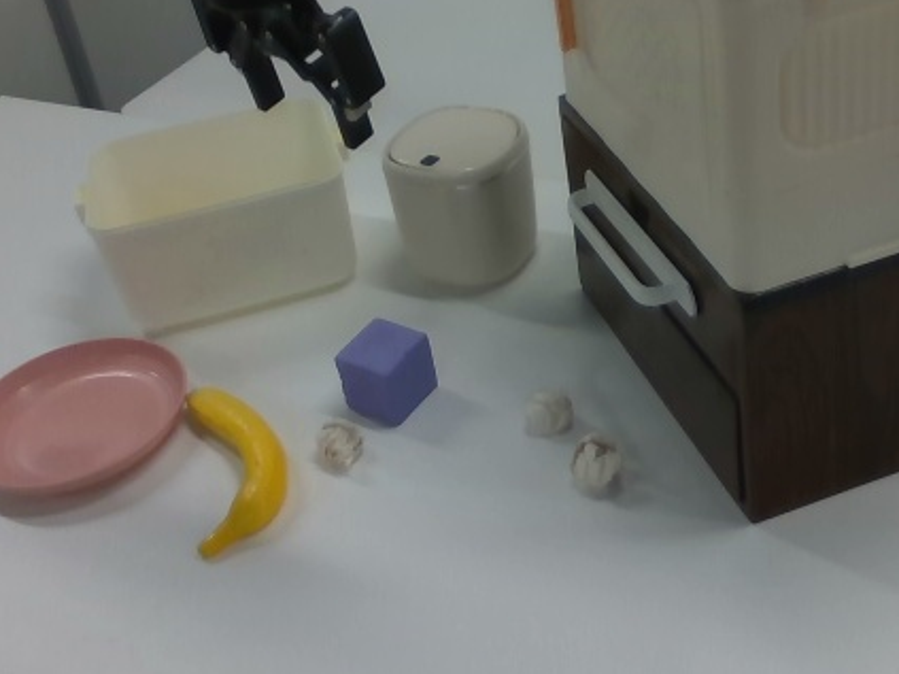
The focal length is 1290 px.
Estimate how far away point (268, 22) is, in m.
0.819
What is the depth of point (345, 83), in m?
0.804
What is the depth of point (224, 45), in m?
0.888
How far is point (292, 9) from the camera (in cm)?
79.5
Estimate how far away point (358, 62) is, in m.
0.802
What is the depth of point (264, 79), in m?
0.902
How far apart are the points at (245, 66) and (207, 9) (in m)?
0.049
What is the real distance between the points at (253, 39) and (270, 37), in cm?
4.0
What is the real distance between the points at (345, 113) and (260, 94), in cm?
9.4
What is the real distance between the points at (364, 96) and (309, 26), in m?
0.055
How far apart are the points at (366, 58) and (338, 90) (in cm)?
3.2
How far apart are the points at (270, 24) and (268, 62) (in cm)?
8.7
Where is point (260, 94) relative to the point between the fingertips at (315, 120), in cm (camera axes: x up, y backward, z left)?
1.9, -1.2, 4.0
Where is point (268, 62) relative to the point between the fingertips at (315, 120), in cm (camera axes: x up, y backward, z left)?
4.1, -0.8, 3.4
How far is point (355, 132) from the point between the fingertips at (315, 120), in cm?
5.5
